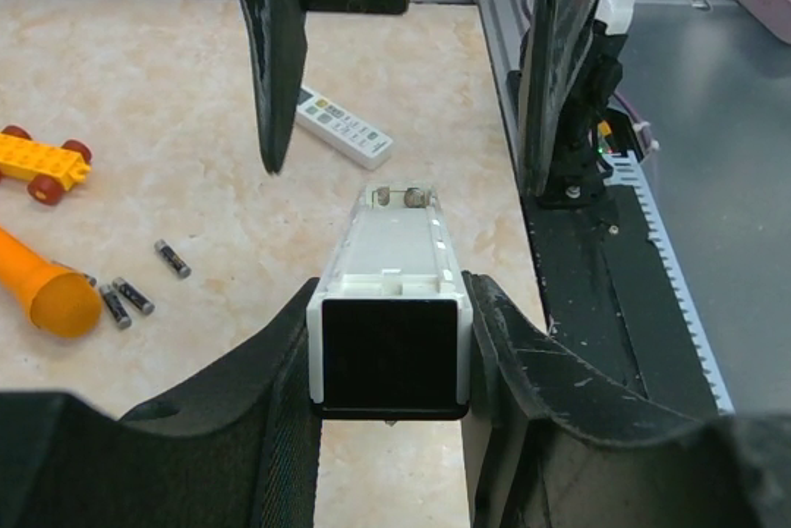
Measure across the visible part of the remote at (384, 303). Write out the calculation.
Real span ~ 2.8 cm
Endpoints: (311, 303), (470, 303)
Span in the image = 470 - 311 = 159 px
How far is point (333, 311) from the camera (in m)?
0.11
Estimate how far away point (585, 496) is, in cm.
6.1
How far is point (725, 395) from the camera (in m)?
0.49
